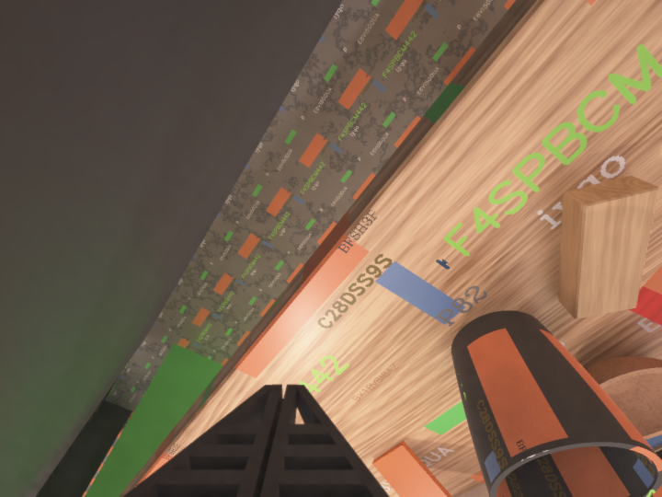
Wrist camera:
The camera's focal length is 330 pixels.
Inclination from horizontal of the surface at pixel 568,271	90 deg
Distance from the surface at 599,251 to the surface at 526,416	91 millimetres
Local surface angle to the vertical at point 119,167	0 deg
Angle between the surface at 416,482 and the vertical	60 deg
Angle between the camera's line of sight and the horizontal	60 deg
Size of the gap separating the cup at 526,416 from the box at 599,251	16 millimetres
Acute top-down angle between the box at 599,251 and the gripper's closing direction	73 deg
